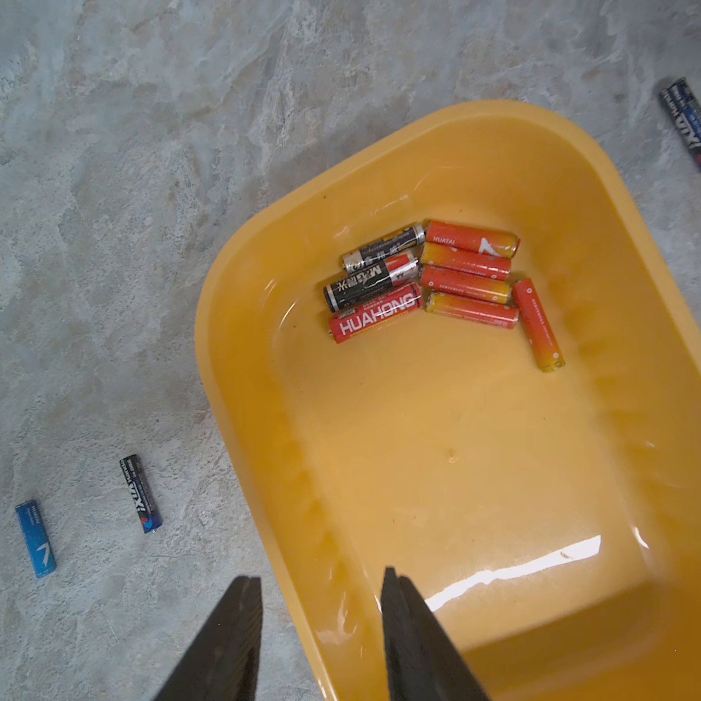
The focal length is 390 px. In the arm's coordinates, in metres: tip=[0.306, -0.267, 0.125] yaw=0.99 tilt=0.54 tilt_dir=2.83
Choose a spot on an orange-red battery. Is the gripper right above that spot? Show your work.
Orange-red battery: at (488, 266)
Spot straight below the gripper: (359, 478)
Offset right in the picture ≈ 0.065 m
Offset up in the picture ≈ 0.099 m
Picture right, in the arm's axes = (cos(yaw), sin(yaw)) = (cos(0.99), sin(0.99)) = (0.549, 0.836)
Picture up, in the arm's axes = (-sin(yaw), cos(yaw)) = (-0.836, 0.549)
Move = offset right × picture right + offset up × picture up = 0.065 × (0.549, 0.836) + 0.099 × (-0.836, 0.549) = (-0.047, 0.109) m
Target = tip + move = (0.306, -0.267) + (-0.047, 0.109) = (0.259, -0.158) m
Distance to move = √((-0.047)² + 0.109²) = 0.119 m
Lined up (within 0.02 m)? 0.119 ≥ 0.02, so no
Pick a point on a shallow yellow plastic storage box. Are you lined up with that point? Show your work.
Shallow yellow plastic storage box: at (574, 505)
Spot straight below the gripper: (359, 478)
Offset right in the picture ≈ 0.104 m
Offset up in the picture ≈ -0.009 m
Picture right, in the arm's axes = (cos(yaw), sin(yaw)) = (cos(0.99), sin(0.99)) = (0.549, 0.836)
Picture up, in the arm's axes = (-sin(yaw), cos(yaw)) = (-0.836, 0.549)
Move = offset right × picture right + offset up × picture up = 0.104 × (0.549, 0.836) + (-0.009) × (-0.836, 0.549) = (0.065, 0.082) m
Target = tip + move = (0.306, -0.267) + (0.065, 0.082) = (0.371, -0.185) m
Distance to move = √(0.065² + 0.082²) = 0.105 m
Lined up (within 0.02 m)? 0.105 ≥ 0.02, so no
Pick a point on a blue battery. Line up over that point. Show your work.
Blue battery: at (37, 538)
Spot straight below the gripper: (359, 478)
Offset right in the picture ≈ -0.191 m
Offset up in the picture ≈ -0.039 m
Picture right, in the arm's axes = (cos(yaw), sin(yaw)) = (cos(0.99), sin(0.99)) = (0.549, 0.836)
Picture up, in the arm's axes = (-sin(yaw), cos(yaw)) = (-0.836, 0.549)
Move = offset right × picture right + offset up × picture up = -0.191 × (0.549, 0.836) + (-0.039) × (-0.836, 0.549) = (-0.072, -0.181) m
Target = tip + move = (0.306, -0.267) + (-0.072, -0.181) = (0.234, -0.448) m
Distance to move = √((-0.072)² + (-0.181)²) = 0.195 m
Lined up before the move (within 0.02 m)? 0.195 ≥ 0.02, so no
